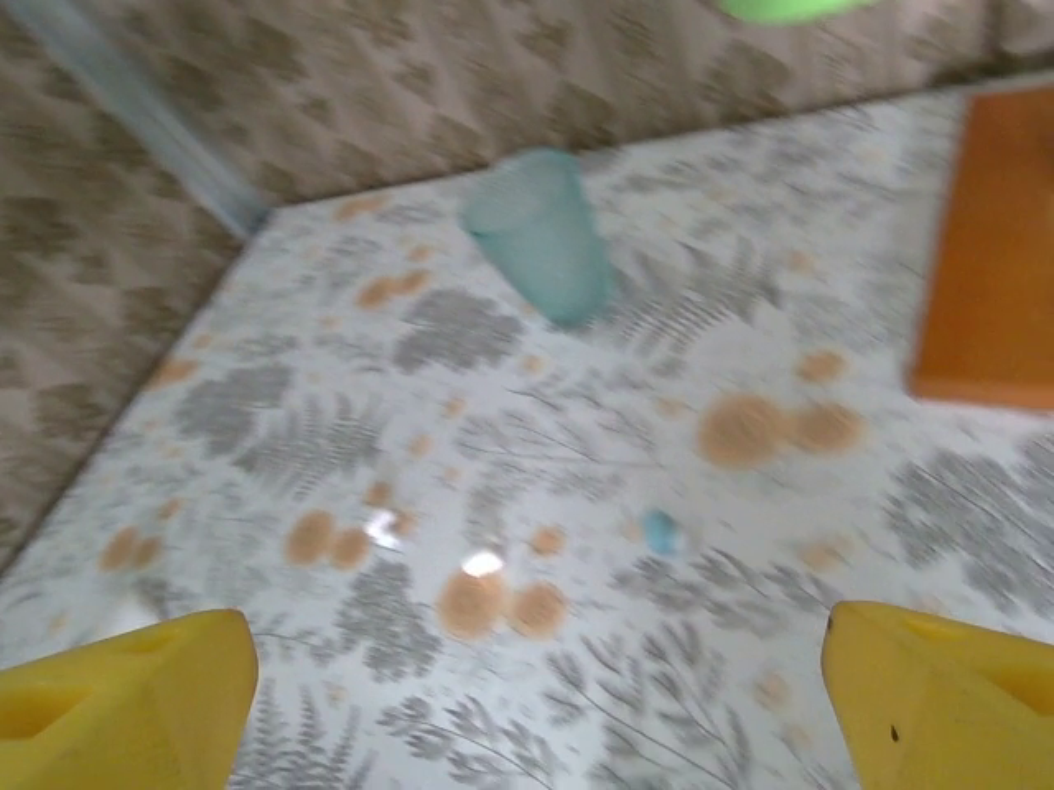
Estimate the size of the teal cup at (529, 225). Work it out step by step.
Actual size ≈ 11.4 cm
Endpoints: (507, 158), (563, 325)
Size in pixels = √((563 - 507)² + (325 - 158)²) = 176 px
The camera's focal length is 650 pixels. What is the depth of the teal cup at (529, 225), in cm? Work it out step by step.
Depth = focal length × actual size / size in pixels = 650 × 11.4 / 176 = 42.1 cm
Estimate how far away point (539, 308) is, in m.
0.44
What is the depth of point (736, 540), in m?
0.31
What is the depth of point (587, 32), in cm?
49.1
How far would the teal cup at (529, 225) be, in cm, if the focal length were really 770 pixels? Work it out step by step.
Depth = focal length × actual size / size in pixels = 770 × 11.4 / 176 = 49.9 cm
